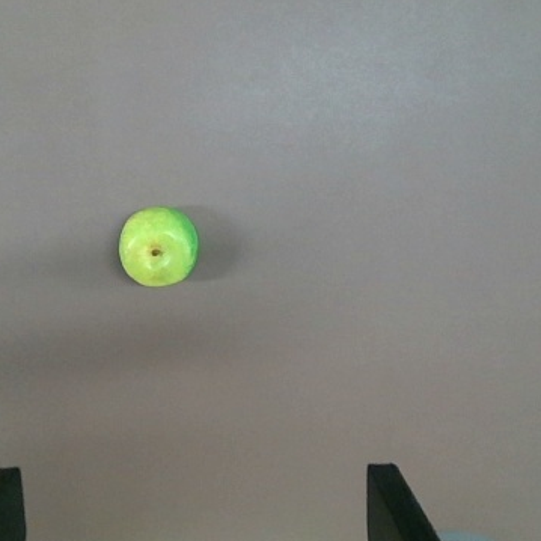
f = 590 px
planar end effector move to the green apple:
left 0.06 meters; up 0.04 meters
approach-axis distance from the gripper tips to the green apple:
0.42 meters
